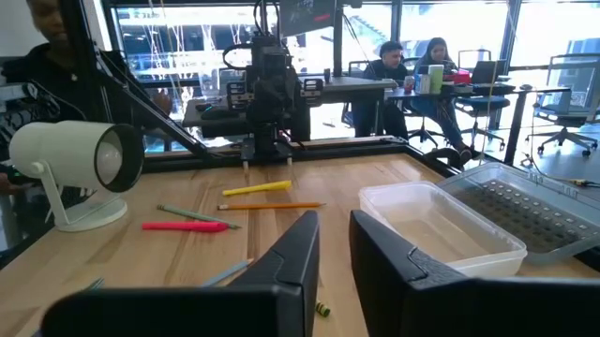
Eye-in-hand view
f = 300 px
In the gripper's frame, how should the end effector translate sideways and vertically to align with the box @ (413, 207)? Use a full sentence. It's 17.0 centimeters right and 18.1 centimeters down in the gripper's frame.
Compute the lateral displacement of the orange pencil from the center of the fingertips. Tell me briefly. I'd say 2.9 centimeters left.
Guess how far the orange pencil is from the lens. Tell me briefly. 52.6 centimeters from the camera.
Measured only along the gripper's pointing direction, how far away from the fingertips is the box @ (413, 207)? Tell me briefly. 35.6 centimeters ahead.
